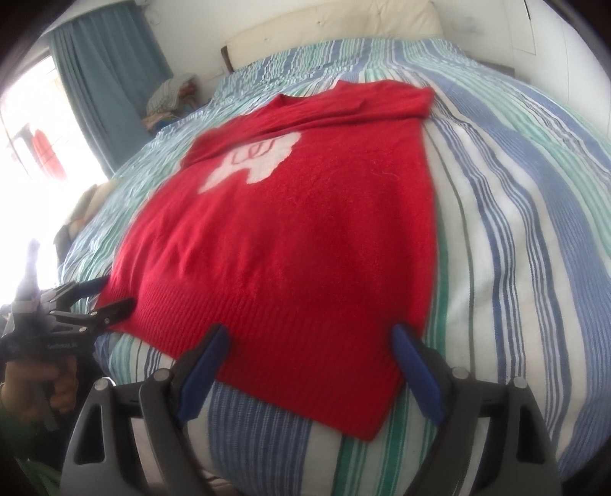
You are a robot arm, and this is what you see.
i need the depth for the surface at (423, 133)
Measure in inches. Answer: About 7.1in.
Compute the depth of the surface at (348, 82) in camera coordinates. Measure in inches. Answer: About 13.1in.
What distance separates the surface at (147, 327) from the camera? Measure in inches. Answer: About 5.2in.
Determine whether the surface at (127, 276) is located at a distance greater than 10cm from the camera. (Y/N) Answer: Y.
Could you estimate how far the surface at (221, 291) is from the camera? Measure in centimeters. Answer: About 12.8cm.
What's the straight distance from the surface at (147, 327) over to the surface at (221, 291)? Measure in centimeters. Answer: About 6.9cm.
